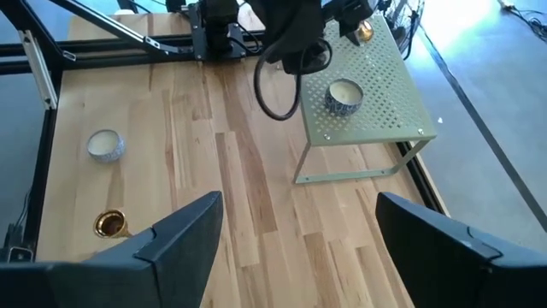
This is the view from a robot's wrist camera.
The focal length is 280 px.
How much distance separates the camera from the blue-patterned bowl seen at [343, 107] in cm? About 45.9 centimeters
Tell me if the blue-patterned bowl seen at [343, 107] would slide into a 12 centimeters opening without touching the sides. Yes
